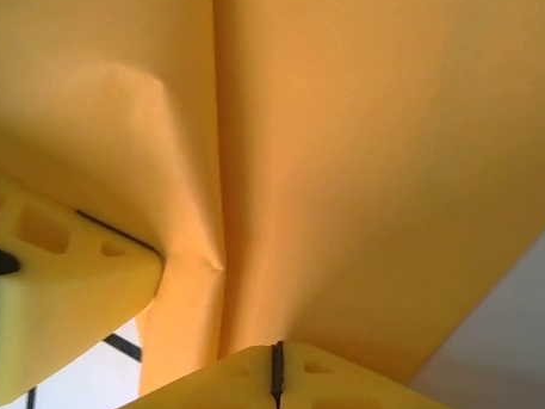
Prompt: Work out how far the surface at <309, 274> is from the camera's viewpoint. (in centimeters)
Response: 9.5 centimetres

Prompt: What depth would a depth sensor at the camera report for the surface at <406, 265> (centimeters)?
Response: 8.5 centimetres

Prompt: How far back from the lens is the surface at <459, 157> (centimeters)?
Response: 7.9 centimetres

Prompt: Distance of the surface at <423, 406> from camera < 3.4 centimetres? True or false?
Response: False

Prompt: From where this photo was taken, how far away is the surface at <402, 259> (centimeters)?
Response: 8.5 centimetres

Prompt: distance from camera to the surface at <531, 119> (centimeters)?
Response: 7.3 centimetres

